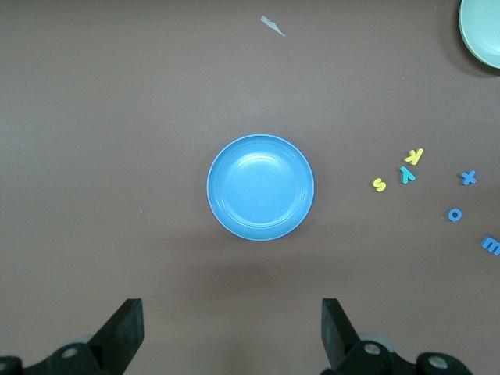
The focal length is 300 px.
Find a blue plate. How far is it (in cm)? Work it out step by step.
Position in the image: (259, 181)
Edge pixels: (207, 187), (313, 187)
Span in pixels = 313 − 207 = 106 px
Physical span ≈ 19.5 cm
Depth = focal length × physical span / span in pixels = 300 × 19.5 / 106 = 55.2 cm
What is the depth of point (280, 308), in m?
0.602
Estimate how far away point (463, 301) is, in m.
0.591
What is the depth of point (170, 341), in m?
0.615
